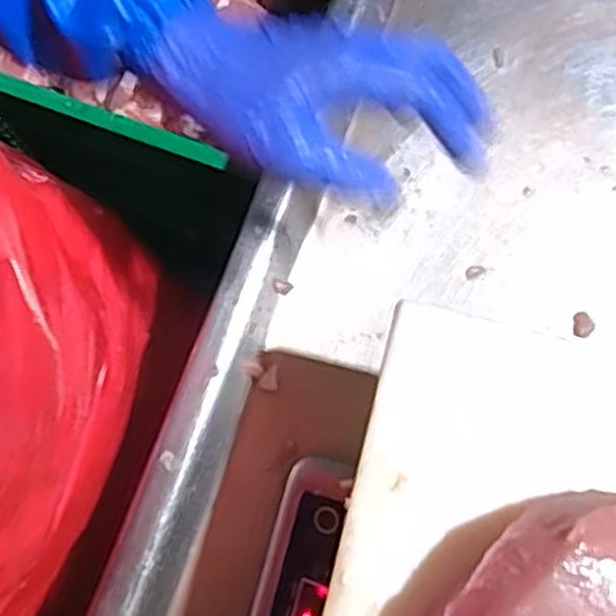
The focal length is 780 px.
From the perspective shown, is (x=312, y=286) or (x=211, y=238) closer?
(x=312, y=286)

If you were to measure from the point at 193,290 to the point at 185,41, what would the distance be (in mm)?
619

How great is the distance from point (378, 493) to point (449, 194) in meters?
0.257

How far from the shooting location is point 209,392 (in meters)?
0.510

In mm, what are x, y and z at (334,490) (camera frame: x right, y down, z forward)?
(16, 105, 472)

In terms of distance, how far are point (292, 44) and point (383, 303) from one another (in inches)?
9.33

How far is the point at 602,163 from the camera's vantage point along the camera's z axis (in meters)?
0.560

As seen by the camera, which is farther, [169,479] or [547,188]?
[547,188]

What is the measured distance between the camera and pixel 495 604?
0.328m

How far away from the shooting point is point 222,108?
349 mm

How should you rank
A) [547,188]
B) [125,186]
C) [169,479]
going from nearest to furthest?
[169,479] → [547,188] → [125,186]

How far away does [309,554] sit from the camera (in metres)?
0.467

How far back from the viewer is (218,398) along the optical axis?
0.516 metres

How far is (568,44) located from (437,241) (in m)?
0.188

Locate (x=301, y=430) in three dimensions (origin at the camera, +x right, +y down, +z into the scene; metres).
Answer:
(-0.004, 0.079, 0.529)

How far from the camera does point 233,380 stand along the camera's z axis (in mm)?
522

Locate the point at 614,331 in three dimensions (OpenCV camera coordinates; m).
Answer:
(0.207, 0.014, 0.528)

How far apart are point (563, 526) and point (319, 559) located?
6.72 inches

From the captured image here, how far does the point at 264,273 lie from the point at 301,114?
198mm

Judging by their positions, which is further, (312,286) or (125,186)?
(125,186)

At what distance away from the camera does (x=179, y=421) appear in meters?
0.509

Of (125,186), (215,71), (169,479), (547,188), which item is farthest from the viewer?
(125,186)

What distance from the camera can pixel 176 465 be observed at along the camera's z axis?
0.502 meters
